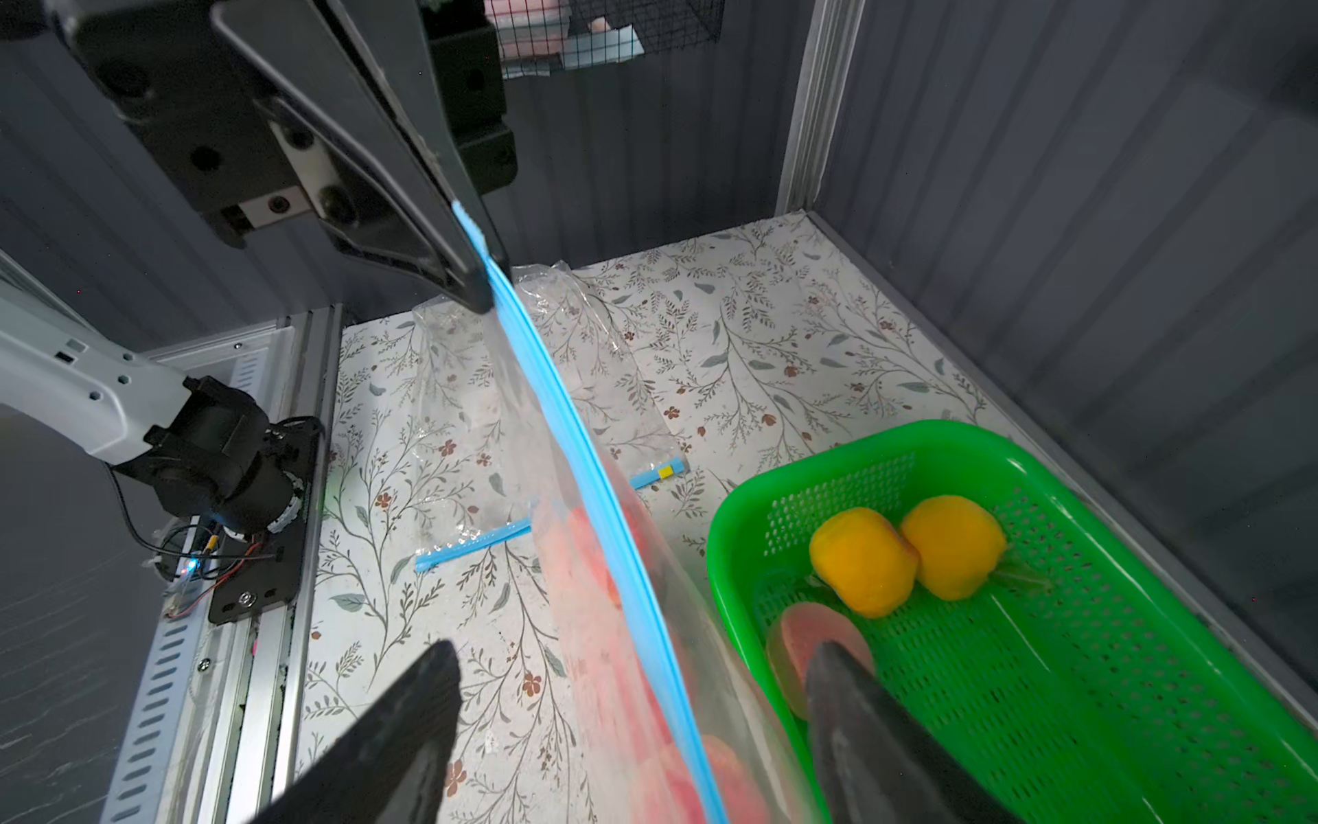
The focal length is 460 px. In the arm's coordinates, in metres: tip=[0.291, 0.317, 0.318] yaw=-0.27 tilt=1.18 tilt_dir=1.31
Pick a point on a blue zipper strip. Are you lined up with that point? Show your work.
Blue zipper strip: pixel (675, 467)
Going straight down, the gripper lands at: (648, 786)
Gap right in the image ≈ 0.028 m
Gap up in the image ≈ 0.243 m
Image right, in the arm's axes = (cos(yaw), sin(yaw)) = (cos(-0.27), sin(-0.27)) = (0.964, -0.267)
Image up, in the arm's axes = (-sin(yaw), cos(yaw)) = (0.267, 0.964)
Move = gap right * image right + gap up * image up = 0.028 * (0.964, -0.267) + 0.243 * (0.267, 0.964) = (0.092, 0.227) m
Target = tip + move = (0.291, 0.317) + (0.092, 0.227) = (0.383, 0.544) m
Length of the move = sqrt(0.092^2 + 0.227^2) = 0.245 m
Lined up (within 0.02 m)? 0.245 >= 0.02, so no
